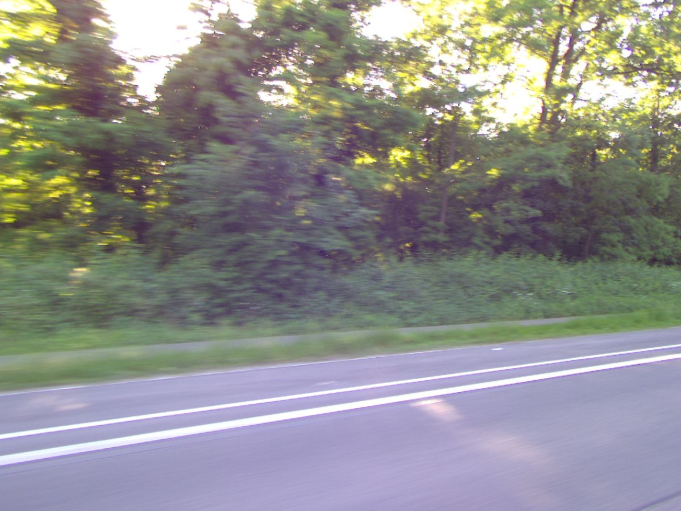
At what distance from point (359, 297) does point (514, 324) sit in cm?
431

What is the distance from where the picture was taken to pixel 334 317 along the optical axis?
13.7m

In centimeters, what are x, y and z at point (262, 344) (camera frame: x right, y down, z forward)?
(-138, 148, 890)

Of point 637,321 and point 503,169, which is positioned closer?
point 637,321

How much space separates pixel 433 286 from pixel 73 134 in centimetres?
1167

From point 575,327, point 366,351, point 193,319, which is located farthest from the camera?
point 575,327

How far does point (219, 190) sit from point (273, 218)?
5.21ft

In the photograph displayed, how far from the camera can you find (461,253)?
20.9m

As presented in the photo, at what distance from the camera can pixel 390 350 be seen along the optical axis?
9.24 m

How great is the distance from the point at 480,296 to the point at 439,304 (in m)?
2.23

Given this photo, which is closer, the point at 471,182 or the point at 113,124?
the point at 113,124

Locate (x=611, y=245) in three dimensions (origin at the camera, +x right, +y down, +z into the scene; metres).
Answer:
(13.90, -0.49, 27.41)

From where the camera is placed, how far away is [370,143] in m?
18.0

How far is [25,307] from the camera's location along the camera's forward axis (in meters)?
10.5

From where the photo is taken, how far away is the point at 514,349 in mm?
9450

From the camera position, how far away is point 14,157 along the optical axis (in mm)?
13578

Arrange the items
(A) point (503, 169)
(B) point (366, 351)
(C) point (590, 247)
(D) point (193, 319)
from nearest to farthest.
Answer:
(B) point (366, 351) < (D) point (193, 319) < (A) point (503, 169) < (C) point (590, 247)

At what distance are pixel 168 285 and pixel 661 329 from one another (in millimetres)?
12141

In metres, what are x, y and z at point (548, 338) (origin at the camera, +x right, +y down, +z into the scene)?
(4.35, 1.68, 11.11)

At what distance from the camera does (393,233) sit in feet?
76.2

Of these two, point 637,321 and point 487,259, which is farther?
point 487,259

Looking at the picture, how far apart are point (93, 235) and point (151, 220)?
216 centimetres

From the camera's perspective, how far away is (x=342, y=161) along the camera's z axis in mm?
16713
